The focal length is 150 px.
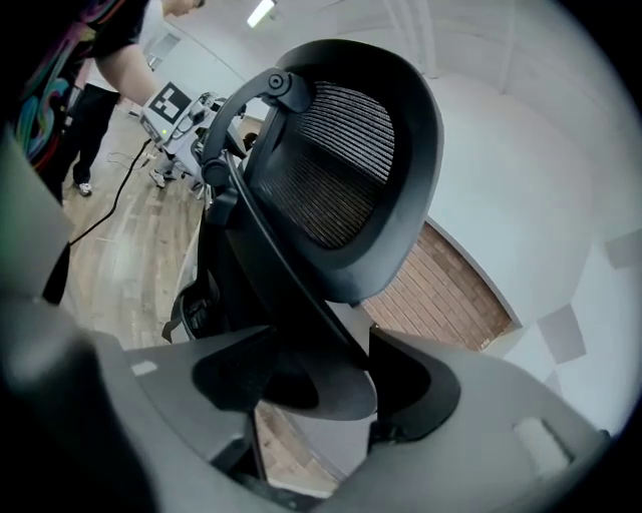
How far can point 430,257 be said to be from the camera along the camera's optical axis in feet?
2.486

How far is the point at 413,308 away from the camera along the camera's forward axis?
29.69 inches

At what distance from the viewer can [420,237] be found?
2.625 ft

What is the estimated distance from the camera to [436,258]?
2.425ft

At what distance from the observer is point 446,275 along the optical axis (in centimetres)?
69.6

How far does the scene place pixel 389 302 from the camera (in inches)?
32.39

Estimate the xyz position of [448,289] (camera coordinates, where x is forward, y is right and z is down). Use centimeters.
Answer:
(67.9, 69.3, 19.1)

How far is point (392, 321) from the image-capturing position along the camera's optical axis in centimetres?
79.1

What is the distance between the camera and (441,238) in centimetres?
73.5

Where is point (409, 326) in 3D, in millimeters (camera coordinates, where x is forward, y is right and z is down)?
(742, 495, 408)

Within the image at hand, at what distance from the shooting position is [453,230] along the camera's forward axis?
26.79 inches
